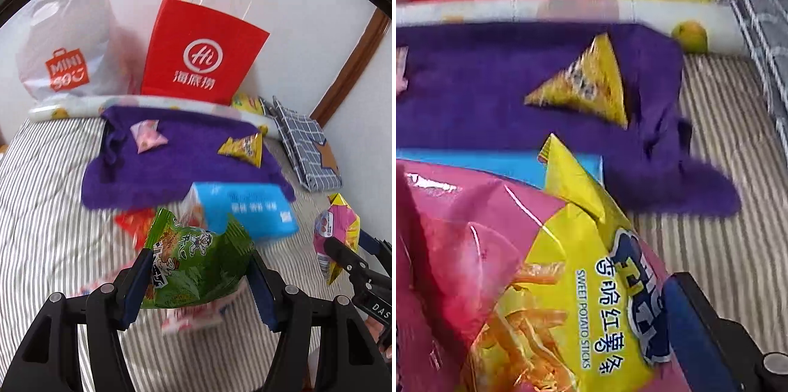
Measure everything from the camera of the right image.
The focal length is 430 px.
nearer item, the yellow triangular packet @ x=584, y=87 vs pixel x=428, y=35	yellow triangular packet @ x=584, y=87
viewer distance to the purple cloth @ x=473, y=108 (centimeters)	35.8
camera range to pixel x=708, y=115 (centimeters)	38.0
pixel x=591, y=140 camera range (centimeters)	33.4
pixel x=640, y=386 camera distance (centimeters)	9.9
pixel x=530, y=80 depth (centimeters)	38.6
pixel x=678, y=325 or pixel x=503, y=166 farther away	pixel x=503, y=166
